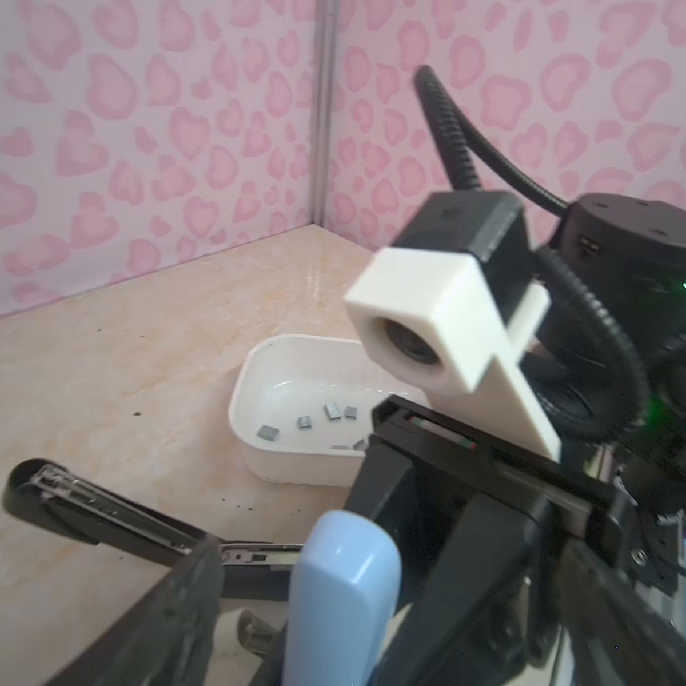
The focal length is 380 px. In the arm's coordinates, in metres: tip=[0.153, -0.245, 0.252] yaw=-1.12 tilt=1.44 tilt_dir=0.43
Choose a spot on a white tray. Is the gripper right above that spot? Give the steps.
White tray: at (268, 463)
Spot straight below the gripper: (383, 563)
Offset right in the image ≈ -0.074 m
Offset up in the image ≈ 0.185 m
Image right, in the arm's axes = (cos(yaw), sin(yaw)) = (cos(-1.12), sin(-1.12)) = (0.436, -0.900)
Image up, in the arm's axes = (-sin(yaw), cos(yaw)) = (0.900, 0.436)
Move = offset right × image right + offset up × image up = -0.074 × (0.436, -0.900) + 0.185 × (0.900, 0.436) = (0.134, 0.147) m
New position = tip + move = (0.153, -0.245) + (0.134, 0.147) = (0.287, -0.098) m
Length of the move = √(0.134² + 0.147²) = 0.199 m
Lined up (within 0.02 m)? 0.199 ≥ 0.02, so no
